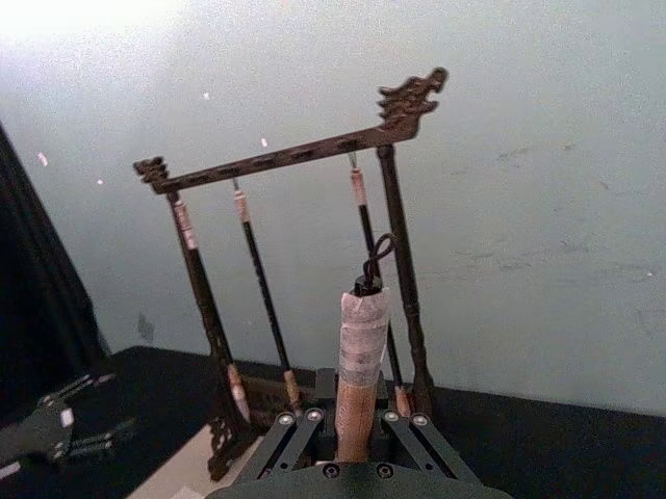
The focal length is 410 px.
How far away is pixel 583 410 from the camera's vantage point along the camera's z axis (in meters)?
0.45

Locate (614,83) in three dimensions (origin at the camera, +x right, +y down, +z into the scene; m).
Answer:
(0.243, -0.143, 0.348)

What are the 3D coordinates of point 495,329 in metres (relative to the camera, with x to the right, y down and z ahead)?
(0.195, 0.094, 0.483)

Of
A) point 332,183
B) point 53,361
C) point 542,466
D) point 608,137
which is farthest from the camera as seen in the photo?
point 53,361

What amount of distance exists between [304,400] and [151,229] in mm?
505

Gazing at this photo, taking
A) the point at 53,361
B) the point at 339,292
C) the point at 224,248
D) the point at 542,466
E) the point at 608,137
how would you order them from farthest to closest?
the point at 53,361
the point at 224,248
the point at 339,292
the point at 542,466
the point at 608,137

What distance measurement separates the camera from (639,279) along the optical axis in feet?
1.28

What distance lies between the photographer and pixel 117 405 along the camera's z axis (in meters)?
0.70

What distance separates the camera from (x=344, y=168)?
51.2cm

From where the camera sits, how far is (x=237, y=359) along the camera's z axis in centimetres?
77.2

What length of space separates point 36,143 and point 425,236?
86.2cm

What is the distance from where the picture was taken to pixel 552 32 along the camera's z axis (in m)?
0.36

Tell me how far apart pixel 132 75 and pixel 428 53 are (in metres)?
0.48

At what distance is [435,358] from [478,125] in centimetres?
29.9

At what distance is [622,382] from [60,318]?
1082 mm

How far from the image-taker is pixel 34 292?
3.077 ft

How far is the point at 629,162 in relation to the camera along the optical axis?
14.23 inches

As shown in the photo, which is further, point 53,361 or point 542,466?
point 53,361

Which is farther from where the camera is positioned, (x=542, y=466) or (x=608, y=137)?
(x=542, y=466)

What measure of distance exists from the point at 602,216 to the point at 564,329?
13.0 centimetres

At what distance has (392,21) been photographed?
421 millimetres

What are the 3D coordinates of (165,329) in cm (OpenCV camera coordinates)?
(-35.1, 16.9, 86.9)
